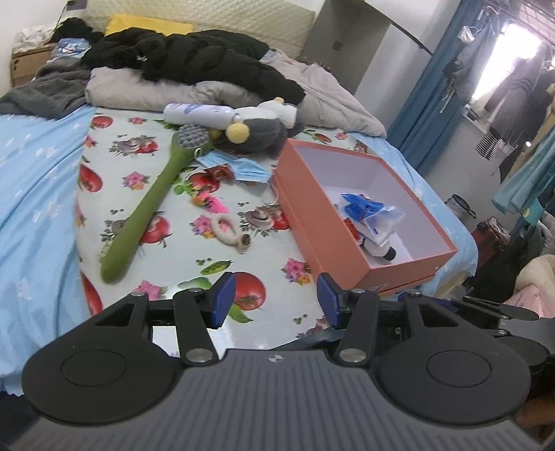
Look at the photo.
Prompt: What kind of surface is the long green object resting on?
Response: It is resting on a white cloth with a fruit and flower print, spread over a bed.

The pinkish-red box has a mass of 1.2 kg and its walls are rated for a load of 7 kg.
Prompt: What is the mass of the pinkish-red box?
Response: The pinkish-red box has a mass of 1.2 kg.

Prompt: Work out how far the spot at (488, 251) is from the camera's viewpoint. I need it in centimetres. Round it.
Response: 142

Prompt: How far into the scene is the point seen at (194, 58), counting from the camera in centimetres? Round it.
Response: 71

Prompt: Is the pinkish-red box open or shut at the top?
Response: The box is open at the top.

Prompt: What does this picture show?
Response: A black two-fingered gripper is held over a bed where a pinkish-red box, a long green object and various small items lie on a patterned cloth.

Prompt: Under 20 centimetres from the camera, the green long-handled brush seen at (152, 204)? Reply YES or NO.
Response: NO.

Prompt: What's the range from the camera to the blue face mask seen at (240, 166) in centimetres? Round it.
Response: 60

